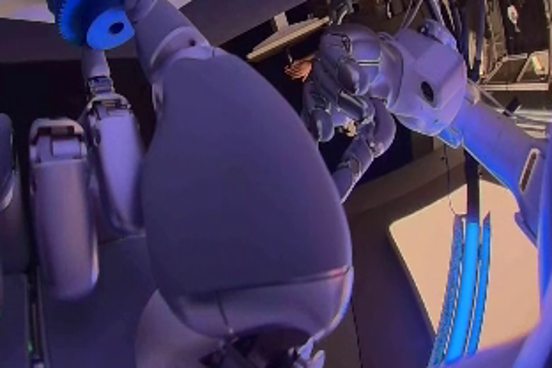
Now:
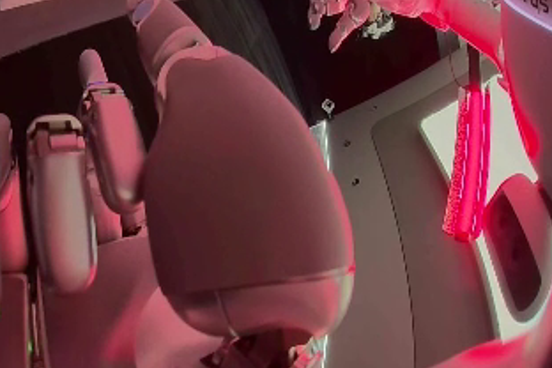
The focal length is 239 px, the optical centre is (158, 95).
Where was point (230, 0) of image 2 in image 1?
hidden
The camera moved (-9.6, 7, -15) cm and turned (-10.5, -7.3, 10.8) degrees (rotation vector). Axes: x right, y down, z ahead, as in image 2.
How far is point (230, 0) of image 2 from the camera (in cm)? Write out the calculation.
Match in image 1: hidden, so can't triangulate
Depth by eye ~ 170.6 cm
